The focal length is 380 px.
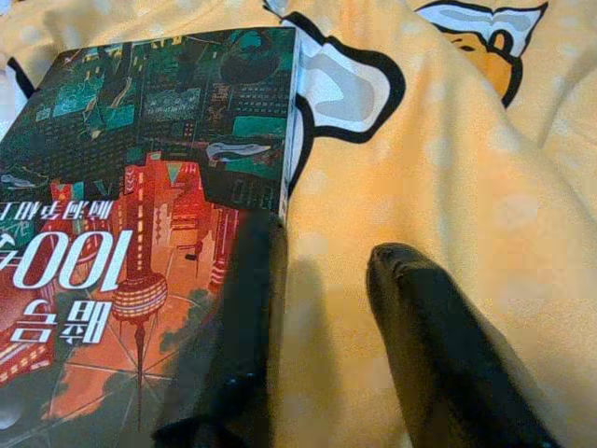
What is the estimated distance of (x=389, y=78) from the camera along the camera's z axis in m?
0.156

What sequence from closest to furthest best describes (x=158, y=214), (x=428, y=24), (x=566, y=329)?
(x=566, y=329), (x=158, y=214), (x=428, y=24)

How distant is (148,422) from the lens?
0.100m

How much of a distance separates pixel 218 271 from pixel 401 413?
68 mm

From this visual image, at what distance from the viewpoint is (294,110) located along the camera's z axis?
0.164m

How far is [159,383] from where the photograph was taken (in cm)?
10.5

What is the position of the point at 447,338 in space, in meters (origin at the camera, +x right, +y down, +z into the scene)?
(0.026, 0.020, 0.065)

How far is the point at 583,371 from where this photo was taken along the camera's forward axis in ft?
0.292

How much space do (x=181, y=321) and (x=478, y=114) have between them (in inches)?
4.83

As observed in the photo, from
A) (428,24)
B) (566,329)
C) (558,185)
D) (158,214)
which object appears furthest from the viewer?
(428,24)

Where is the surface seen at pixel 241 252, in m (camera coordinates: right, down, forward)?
(-0.014, 0.007, 0.093)

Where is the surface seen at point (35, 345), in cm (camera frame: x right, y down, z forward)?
(-8.2, 3.8, 11.9)

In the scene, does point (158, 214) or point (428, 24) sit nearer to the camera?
point (158, 214)

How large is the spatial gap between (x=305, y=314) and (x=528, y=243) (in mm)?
67

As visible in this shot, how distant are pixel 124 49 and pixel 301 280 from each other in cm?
16.8

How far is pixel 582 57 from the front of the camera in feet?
0.697

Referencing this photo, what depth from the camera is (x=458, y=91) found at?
0.141 m

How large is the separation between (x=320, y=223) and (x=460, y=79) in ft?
0.263

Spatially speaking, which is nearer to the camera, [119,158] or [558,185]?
[558,185]

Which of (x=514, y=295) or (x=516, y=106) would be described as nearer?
(x=514, y=295)

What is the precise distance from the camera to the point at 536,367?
93 mm

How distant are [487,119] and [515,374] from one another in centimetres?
9.9

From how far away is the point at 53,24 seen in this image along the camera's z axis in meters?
0.227
